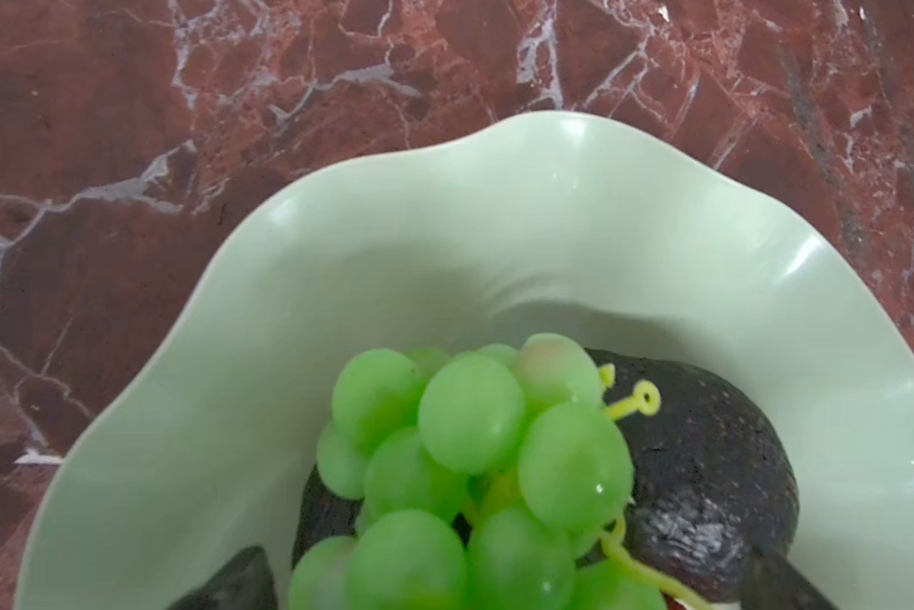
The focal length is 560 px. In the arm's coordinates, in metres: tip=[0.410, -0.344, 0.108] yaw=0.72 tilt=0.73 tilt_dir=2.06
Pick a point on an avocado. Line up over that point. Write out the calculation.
Avocado: at (725, 480)
Spot straight below the gripper: (445, 496)
Error right in the picture ≈ 0.067 m
Error up in the picture ≈ 0.009 m
Picture right, in the arm's axes = (cos(yaw), sin(yaw)) = (cos(0.72), sin(0.72)) = (0.752, 0.659)
Picture up, in the arm's axes = (-sin(yaw), cos(yaw)) = (-0.659, 0.752)
Move = error right × picture right + error up × picture up = 0.067 × (0.752, 0.659) + 0.009 × (-0.659, 0.752) = (0.044, 0.051) m
New position = tip + move = (0.410, -0.344) + (0.044, 0.051) = (0.454, -0.293) m
Length of the move = √(0.044² + 0.051²) = 0.067 m
Lined up before the move (within 0.02 m)? 0.067 ≥ 0.02, so no
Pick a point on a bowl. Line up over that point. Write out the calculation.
Bowl: at (541, 152)
Spot straight below the gripper: (445, 496)
Error right in the picture ≈ 0.017 m
Error up in the picture ≈ 0.088 m
Picture right, in the arm's axes = (cos(yaw), sin(yaw)) = (cos(0.72), sin(0.72)) = (0.752, 0.659)
Picture up, in the arm's axes = (-sin(yaw), cos(yaw)) = (-0.659, 0.752)
Move = error right × picture right + error up × picture up = 0.017 × (0.752, 0.659) + 0.088 × (-0.659, 0.752) = (-0.045, 0.077) m
New position = tip + move = (0.410, -0.344) + (-0.045, 0.077) = (0.365, -0.267) m
Length of the move = √((-0.045)² + 0.077²) = 0.089 m
Lined up before the move (within 0.02 m)? 0.089 ≥ 0.02, so no
